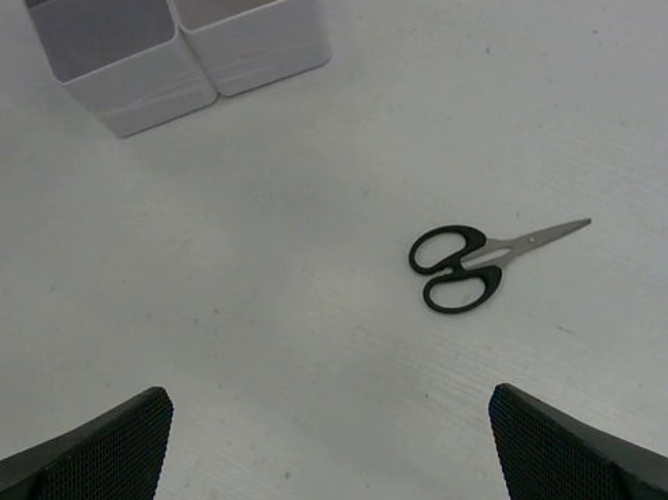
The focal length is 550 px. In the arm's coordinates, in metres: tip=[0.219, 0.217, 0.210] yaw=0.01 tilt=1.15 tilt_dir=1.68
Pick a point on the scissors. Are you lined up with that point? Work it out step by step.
Scissors: at (480, 247)
Spot straight below the gripper: (401, 433)
Error right in the image: about 0.055 m
Error up in the image: about 0.117 m
Image right, in the arm's axes = (cos(yaw), sin(yaw)) = (cos(0.01), sin(0.01)) = (1.000, 0.010)
Image up, in the arm's axes = (-sin(yaw), cos(yaw)) = (-0.010, 1.000)
Move = error right * image right + error up * image up = 0.055 * (1.000, 0.010) + 0.117 * (-0.010, 1.000) = (0.054, 0.118) m
New position = tip + move = (0.219, 0.217) + (0.054, 0.118) = (0.273, 0.335) m
Length of the move = sqrt(0.054^2 + 0.118^2) = 0.130 m
Lined up (within 0.02 m)? 0.130 >= 0.02, so no
